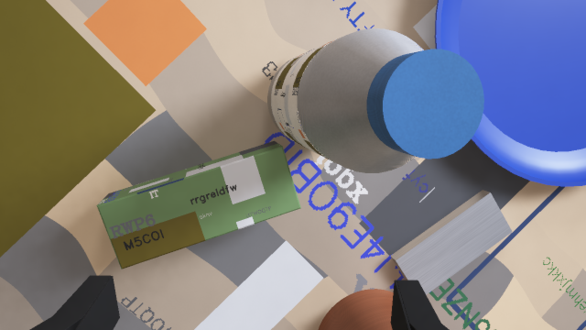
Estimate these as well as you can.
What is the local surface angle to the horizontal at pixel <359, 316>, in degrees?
Approximately 89 deg
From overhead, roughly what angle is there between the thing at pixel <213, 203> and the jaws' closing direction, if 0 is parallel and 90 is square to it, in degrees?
Approximately 17 deg
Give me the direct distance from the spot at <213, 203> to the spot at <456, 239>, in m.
Approximately 0.156 m
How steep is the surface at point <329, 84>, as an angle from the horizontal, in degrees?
Approximately 66 deg
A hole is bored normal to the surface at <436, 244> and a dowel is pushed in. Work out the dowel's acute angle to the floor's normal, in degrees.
Approximately 0 deg
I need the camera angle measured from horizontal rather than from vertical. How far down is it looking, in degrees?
Approximately 77 deg
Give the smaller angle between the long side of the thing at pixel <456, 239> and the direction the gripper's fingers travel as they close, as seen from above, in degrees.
Approximately 33 deg
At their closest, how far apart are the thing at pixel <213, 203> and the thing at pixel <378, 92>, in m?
Approximately 0.006 m
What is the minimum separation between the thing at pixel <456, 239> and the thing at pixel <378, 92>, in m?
Approximately 0.084 m
